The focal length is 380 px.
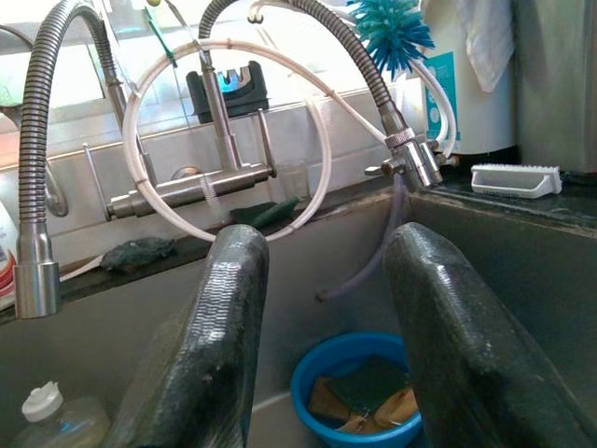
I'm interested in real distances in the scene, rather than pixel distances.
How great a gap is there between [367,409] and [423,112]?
14.87 inches

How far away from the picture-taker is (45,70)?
0.243 m

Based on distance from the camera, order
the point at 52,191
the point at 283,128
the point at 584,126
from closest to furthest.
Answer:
the point at 584,126, the point at 52,191, the point at 283,128

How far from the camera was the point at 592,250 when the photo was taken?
0.915ft

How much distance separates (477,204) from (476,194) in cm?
2.1

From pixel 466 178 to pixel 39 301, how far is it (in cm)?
42.7

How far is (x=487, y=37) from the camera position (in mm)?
383

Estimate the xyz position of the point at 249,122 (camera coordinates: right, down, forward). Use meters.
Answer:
(-0.062, -0.119, 0.453)

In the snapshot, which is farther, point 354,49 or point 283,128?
point 283,128

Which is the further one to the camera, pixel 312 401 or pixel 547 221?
pixel 312 401

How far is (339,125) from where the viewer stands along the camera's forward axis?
49.7 centimetres

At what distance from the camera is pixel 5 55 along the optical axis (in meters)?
0.361

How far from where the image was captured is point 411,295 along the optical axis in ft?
0.267

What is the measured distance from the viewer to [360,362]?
1.564 feet

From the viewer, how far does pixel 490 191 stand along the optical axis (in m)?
0.379

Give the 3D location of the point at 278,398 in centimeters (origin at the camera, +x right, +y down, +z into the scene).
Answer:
(-2.9, 22.7, 47.6)

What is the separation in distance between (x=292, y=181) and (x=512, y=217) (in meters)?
0.246

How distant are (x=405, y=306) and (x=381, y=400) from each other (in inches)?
15.37

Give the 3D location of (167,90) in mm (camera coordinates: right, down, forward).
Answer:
(-151, -148, 421)

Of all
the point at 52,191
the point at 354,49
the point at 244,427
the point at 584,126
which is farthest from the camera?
the point at 52,191

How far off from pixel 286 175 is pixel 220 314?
1.339 feet

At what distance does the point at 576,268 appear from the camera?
0.294 meters
